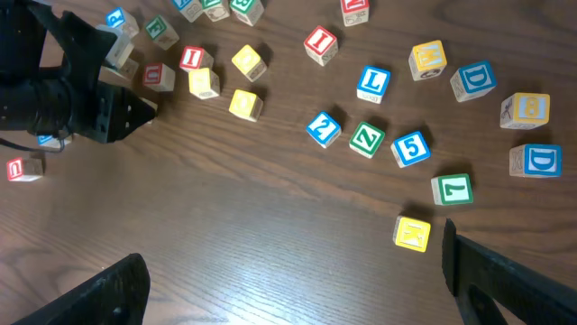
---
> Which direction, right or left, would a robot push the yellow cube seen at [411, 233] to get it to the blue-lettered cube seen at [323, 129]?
left
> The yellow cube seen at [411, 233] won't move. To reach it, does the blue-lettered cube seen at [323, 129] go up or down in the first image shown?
down
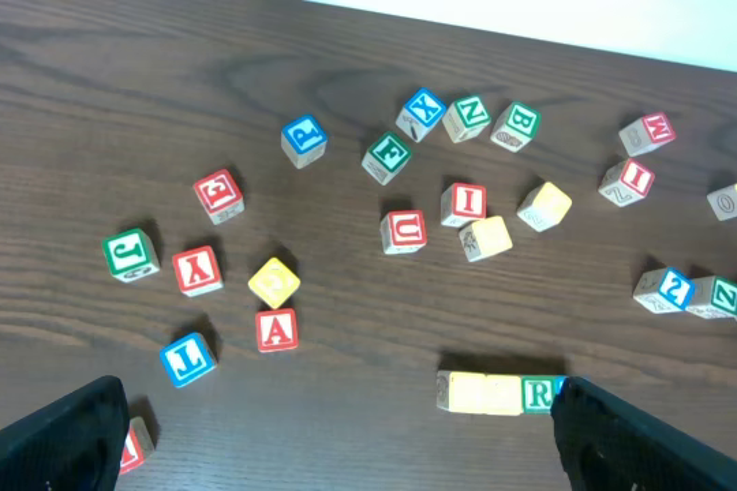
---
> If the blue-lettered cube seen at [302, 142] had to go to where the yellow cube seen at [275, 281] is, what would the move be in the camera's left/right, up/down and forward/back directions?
19 mm left, 115 mm down, 30 mm back
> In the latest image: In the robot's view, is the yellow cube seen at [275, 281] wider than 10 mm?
yes
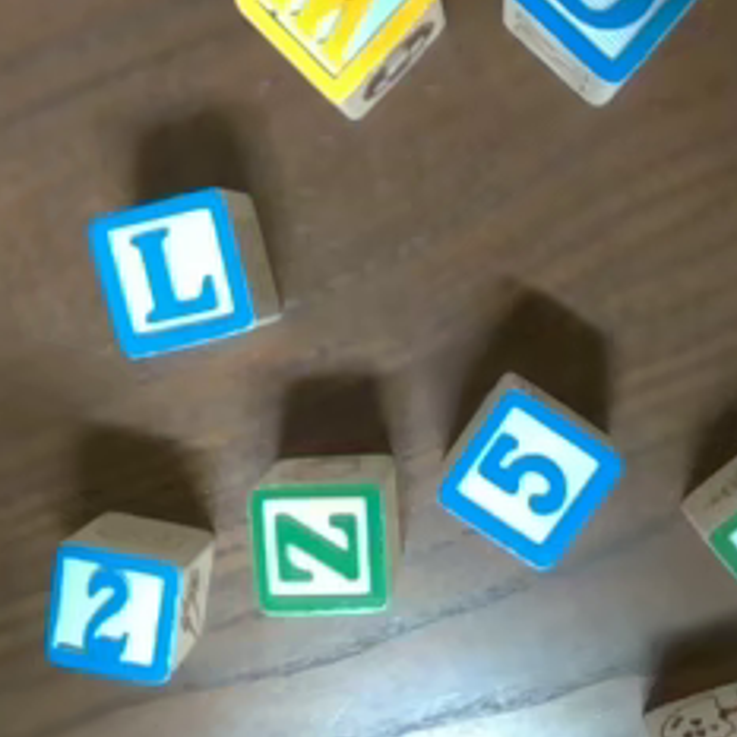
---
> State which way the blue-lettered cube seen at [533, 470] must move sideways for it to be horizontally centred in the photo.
left
